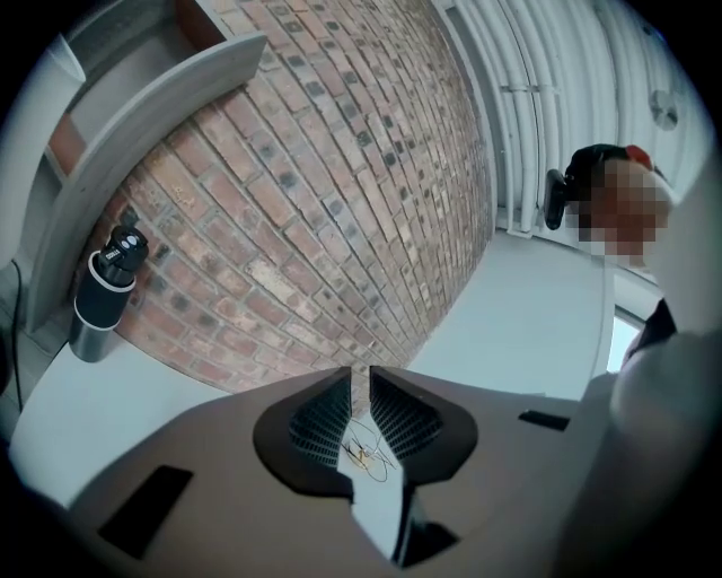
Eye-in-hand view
nearest to cam (point (346, 211)|point (369, 292)): Point (346, 211).
sensor-to-point (265, 332) distance: 38.8 cm.
nearer of point (393, 147) and point (448, 160): Point (393, 147).
